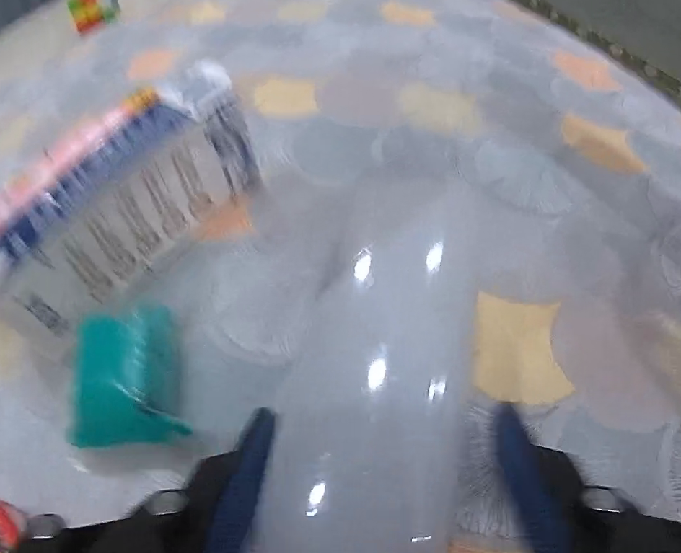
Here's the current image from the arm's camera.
Out of pixel column 632, row 462 and pixel column 609, row 349, closest to the camera is pixel column 632, row 462.
Checking pixel column 640, row 27 against pixel column 209, row 530, the one with less depth is pixel column 209, row 530.
In the depth comparison of pixel column 465, row 533 and pixel column 218, row 302, the closer one is pixel column 465, row 533.
